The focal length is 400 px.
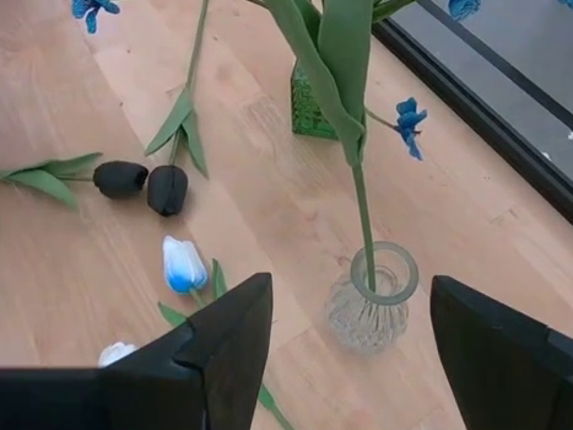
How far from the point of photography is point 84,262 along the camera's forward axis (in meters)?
0.350

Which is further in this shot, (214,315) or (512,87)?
(512,87)

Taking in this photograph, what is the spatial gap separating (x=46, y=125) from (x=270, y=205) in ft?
0.827

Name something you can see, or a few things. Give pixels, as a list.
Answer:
- green vase (311, 102)
- clear glass vase (371, 297)

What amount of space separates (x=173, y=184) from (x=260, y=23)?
262 millimetres

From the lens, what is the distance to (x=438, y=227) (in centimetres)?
35.4

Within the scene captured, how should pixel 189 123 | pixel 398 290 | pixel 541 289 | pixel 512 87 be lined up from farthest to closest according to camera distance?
pixel 512 87 > pixel 189 123 > pixel 541 289 > pixel 398 290

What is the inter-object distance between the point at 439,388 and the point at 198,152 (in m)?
0.300

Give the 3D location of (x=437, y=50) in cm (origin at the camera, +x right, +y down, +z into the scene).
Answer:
(66.8, -72.5, 171.5)

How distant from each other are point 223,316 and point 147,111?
40.1 centimetres

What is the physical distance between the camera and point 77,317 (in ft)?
1.074

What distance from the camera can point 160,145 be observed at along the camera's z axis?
0.401 metres

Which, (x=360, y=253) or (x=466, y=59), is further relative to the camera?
(x=466, y=59)

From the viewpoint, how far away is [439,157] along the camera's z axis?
1.285 ft

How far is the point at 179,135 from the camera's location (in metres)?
0.415

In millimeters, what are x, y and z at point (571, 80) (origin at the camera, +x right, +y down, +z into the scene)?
(1204, -570, 1588)

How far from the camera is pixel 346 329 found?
0.265 metres

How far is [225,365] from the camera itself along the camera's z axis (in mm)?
66
